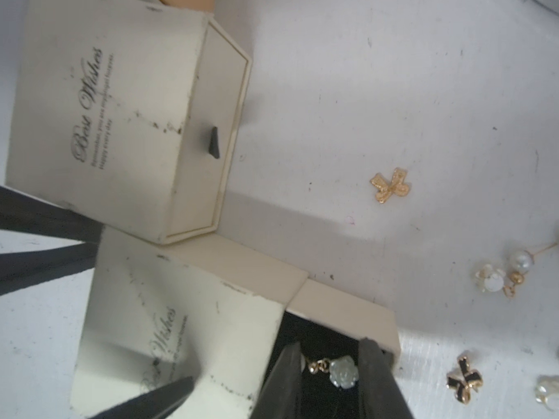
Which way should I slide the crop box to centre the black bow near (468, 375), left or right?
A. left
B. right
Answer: B
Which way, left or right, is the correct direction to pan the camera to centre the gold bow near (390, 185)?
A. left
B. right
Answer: B
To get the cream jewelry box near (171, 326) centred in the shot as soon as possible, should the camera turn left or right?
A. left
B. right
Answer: A
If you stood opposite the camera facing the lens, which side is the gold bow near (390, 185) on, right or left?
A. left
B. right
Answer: A
